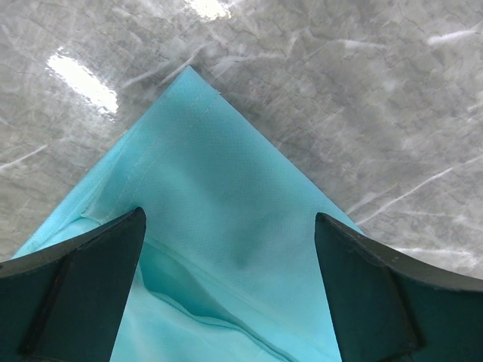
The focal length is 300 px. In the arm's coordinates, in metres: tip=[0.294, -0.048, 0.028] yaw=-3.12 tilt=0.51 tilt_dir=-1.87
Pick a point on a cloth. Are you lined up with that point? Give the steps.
Cloth: at (227, 289)
Spot straight below the gripper: (225, 205)
Gap right in the picture ≈ 0.001 m
Gap up in the picture ≈ -0.060 m
Picture right, in the arm's axes = (cos(yaw), sin(yaw)) = (cos(-3.12), sin(-3.12)) = (-1.000, -0.022)
Picture up, in the arm's axes = (-sin(yaw), cos(yaw)) = (0.022, -1.000)
Move = gap right × picture right + gap up × picture up = 0.001 × (-1.000, -0.022) + (-0.060) × (0.022, -1.000) = (-0.002, 0.060) m
New position = tip + move = (0.294, -0.048) + (-0.002, 0.060) = (0.292, 0.012) m
Distance to move = √((-0.002)² + 0.060²) = 0.060 m
Lined up (within 0.02 m)? 0.060 ≥ 0.02, so no
